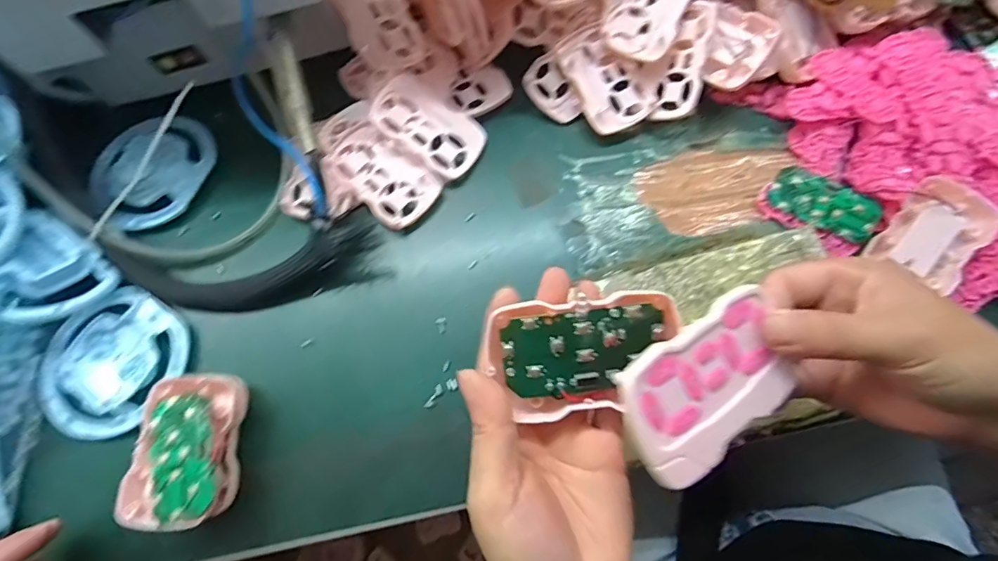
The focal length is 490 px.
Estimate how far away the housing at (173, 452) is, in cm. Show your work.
Opposite edges: (181, 376), (181, 531)
Physical size ≈ 10.2 cm
Size in pixels = 531 − 376 = 155 px
Distance = focal length × physical size / size in pixels = 490 × 10.2 / 155 = 32.2 cm
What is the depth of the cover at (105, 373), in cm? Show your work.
Opposite edges: (163, 303), (54, 427)
Physical size ≈ 12.0 cm
Size in pixels = √((163 − 54)² + (427 − 303)²) = 165 px
Distance = focal length × physical size / size in pixels = 490 × 12.0 / 165 = 35.6 cm
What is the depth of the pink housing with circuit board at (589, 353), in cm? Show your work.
Opposite edges: (481, 352), (681, 327)
Physical size ≈ 9.4 cm
Size in pixels = √((681 − 481)² + (352 − 327)²) = 202 px
Distance = focal length × physical size / size in pixels = 490 × 9.4 / 202 = 22.8 cm
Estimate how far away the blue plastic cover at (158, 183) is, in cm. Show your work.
Opposite edges: (90, 171), (211, 171)
Physical size ≈ 10.2 cm
Size in pixels = 211 − 90 = 121 px
Distance = focal length × physical size / size in pixels = 490 × 10.2 / 121 = 41.3 cm
